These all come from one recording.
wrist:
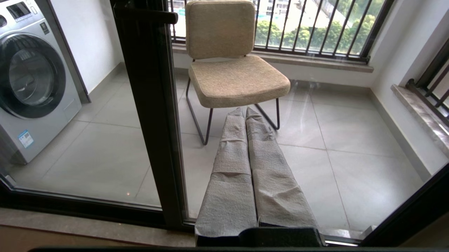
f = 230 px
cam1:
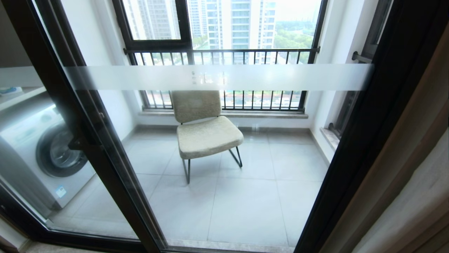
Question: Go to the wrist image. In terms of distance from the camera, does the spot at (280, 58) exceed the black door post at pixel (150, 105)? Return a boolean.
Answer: true

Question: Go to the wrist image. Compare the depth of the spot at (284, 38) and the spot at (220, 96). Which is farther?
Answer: spot at (284, 38)

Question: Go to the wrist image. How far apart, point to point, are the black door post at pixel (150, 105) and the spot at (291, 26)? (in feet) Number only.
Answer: 6.0

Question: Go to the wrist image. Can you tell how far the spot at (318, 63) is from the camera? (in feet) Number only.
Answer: 6.8

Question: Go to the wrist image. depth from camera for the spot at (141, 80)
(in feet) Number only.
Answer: 1.8

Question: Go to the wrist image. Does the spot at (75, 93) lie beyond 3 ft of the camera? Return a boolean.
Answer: true

